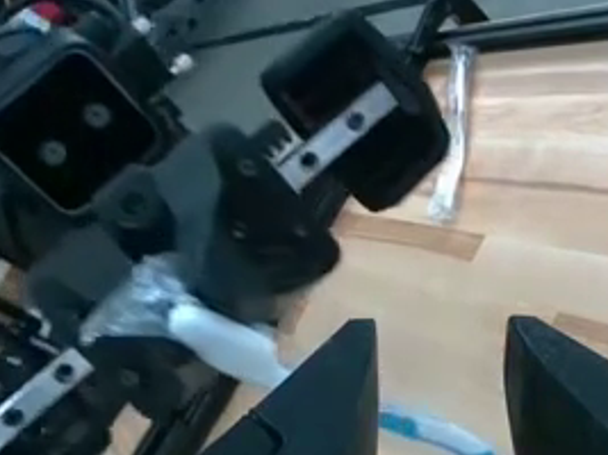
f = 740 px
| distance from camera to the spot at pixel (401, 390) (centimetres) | 52.7 |
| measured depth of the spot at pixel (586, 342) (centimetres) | 43.0 |
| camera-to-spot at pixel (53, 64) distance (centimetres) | 24.0 |
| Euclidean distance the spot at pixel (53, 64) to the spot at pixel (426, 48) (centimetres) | 55.2 |
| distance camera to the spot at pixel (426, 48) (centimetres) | 73.8 |
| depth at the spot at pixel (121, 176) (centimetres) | 24.0 |
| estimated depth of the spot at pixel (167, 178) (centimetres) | 22.2 |
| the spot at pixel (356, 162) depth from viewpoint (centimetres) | 25.1 |
